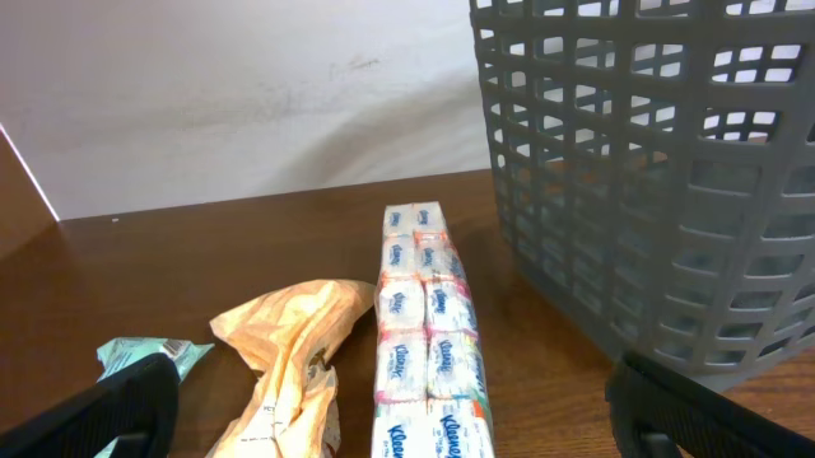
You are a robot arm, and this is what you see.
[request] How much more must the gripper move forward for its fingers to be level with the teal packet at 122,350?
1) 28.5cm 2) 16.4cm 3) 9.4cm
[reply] 2)
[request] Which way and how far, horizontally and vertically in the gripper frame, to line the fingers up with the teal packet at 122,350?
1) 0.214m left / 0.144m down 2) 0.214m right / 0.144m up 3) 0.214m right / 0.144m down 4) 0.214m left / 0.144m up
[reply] 1)
